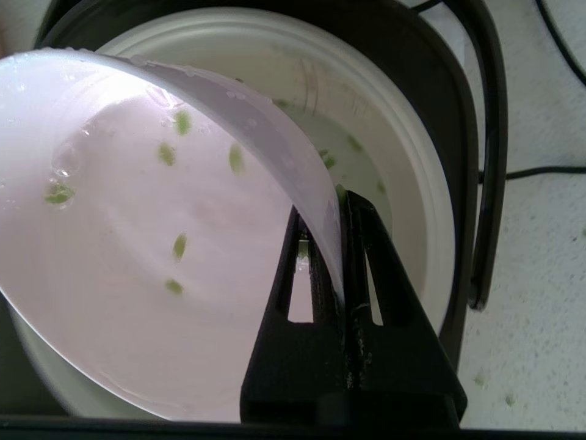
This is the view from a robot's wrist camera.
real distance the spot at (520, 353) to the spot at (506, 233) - 106 mm
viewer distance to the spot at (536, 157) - 338 mm
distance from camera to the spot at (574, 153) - 333 mm
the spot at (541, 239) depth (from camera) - 338 mm
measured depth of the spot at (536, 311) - 340 mm
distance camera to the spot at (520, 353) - 340 mm
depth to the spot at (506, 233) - 343 mm
